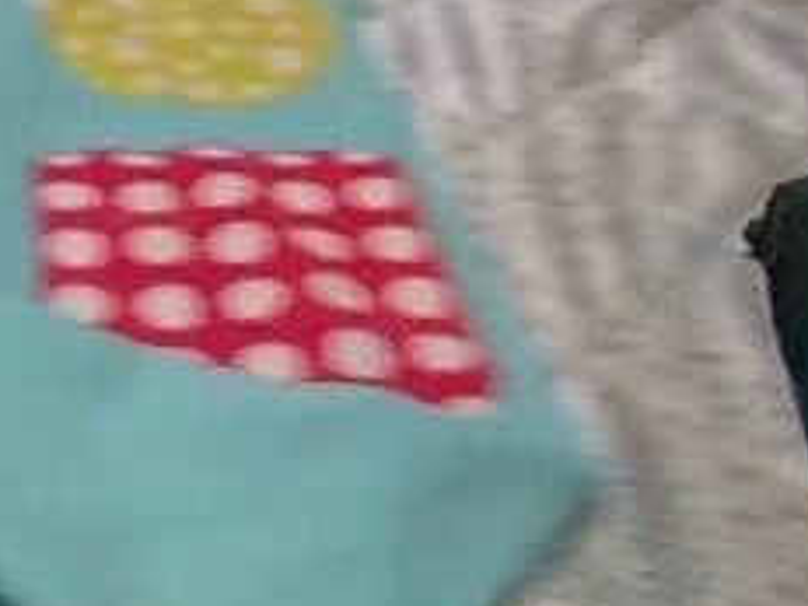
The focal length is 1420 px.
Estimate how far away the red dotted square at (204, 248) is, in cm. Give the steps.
Physical size ≈ 14.5 cm
Edge pixels: (35, 223), (461, 288)
Size in pixels = sqrt((461 - 35)^2 + (288 - 223)^2) = 431 px
Distance from the camera = focal length * physical size / size in pixels = 1420 * 14.5 / 431 = 47.8 cm
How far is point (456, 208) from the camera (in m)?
0.517
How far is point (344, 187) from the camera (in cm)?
51.6
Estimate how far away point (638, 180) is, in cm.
55.0
